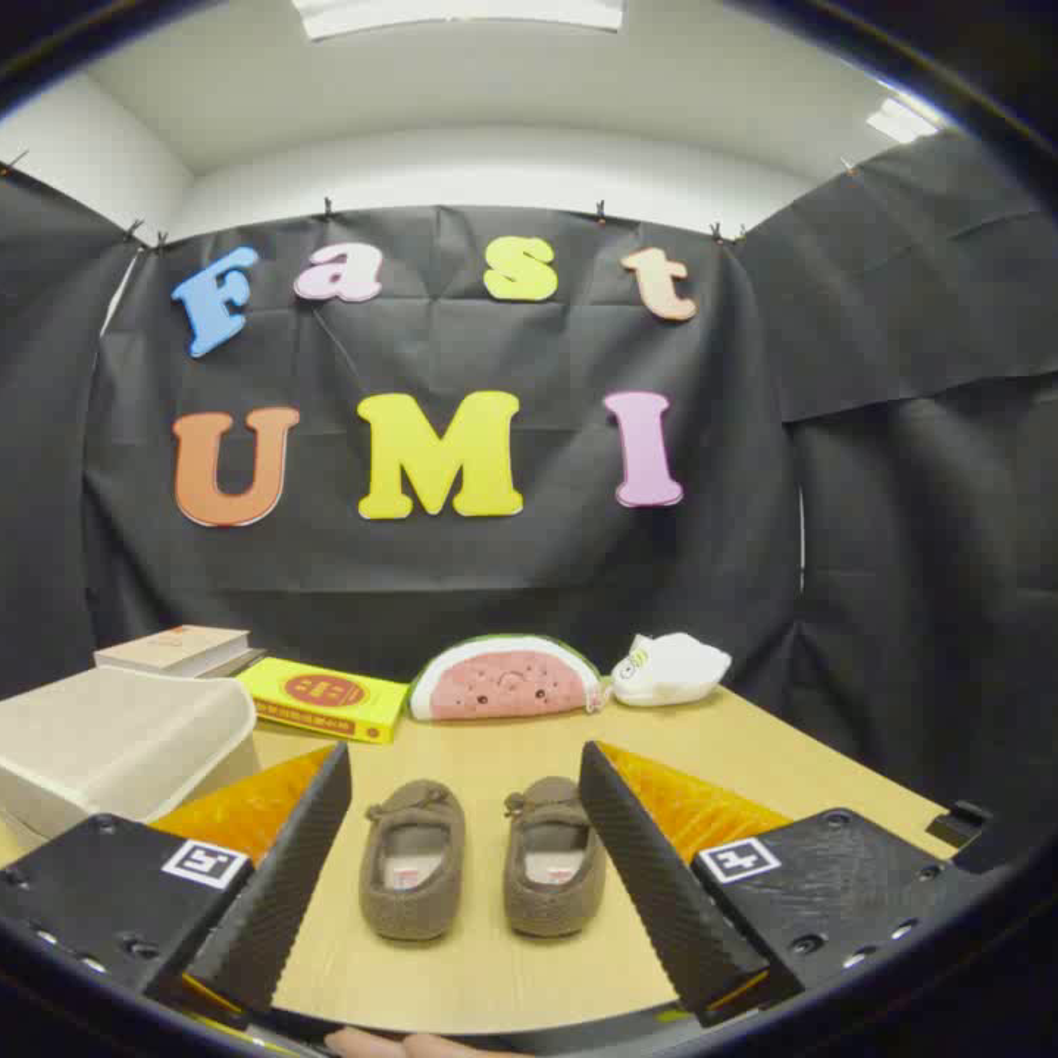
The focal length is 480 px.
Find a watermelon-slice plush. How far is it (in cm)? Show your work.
Pixel: (507, 681)
Edge pixels: (416, 681), (597, 672)
Size in the image = sqrt((597 - 416)^2 + (681 - 672)^2) = 181 px
True size: about 28.3 cm
Distance from the camera = focal length * true size / size in the image = 480 * 28.3 / 181 = 75.0 cm
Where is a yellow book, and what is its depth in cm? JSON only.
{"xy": [322, 701], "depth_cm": 63.6}
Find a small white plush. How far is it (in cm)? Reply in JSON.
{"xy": [672, 667], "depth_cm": 68.0}
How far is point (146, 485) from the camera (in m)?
0.964
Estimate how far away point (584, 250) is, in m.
1.086
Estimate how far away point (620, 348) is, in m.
1.060
